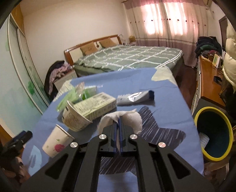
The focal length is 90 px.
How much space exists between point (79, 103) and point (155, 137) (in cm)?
22.4

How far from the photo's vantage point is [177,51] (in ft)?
4.641

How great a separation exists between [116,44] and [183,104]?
2935 millimetres

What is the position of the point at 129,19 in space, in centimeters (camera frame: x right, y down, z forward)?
(50.3, -299.6, 255.8)

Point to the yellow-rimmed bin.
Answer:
(212, 132)

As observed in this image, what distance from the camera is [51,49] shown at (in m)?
1.647

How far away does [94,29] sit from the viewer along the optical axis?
2.166 m

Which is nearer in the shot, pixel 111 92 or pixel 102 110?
pixel 102 110

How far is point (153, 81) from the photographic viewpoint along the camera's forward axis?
0.351m

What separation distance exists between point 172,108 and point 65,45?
2637 mm

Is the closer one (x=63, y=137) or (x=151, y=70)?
(x=63, y=137)

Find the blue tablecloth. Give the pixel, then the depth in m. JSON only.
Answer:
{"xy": [162, 94], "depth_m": 0.288}

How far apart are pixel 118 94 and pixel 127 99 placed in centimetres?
6.4

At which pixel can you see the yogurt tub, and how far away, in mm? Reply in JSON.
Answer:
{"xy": [73, 118], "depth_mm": 198}

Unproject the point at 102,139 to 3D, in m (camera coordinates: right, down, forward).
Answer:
(-0.012, 0.038, 0.074)

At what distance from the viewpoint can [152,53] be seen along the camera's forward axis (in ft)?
4.712

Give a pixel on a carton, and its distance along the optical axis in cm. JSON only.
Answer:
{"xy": [96, 107], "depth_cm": 24.5}

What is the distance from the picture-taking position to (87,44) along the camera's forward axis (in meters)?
2.136

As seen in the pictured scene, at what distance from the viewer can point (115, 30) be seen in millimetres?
2595

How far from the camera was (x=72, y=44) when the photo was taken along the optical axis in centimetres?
196.9

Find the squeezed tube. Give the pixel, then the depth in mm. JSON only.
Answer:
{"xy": [135, 96], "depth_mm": 283}

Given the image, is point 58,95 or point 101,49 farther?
point 101,49
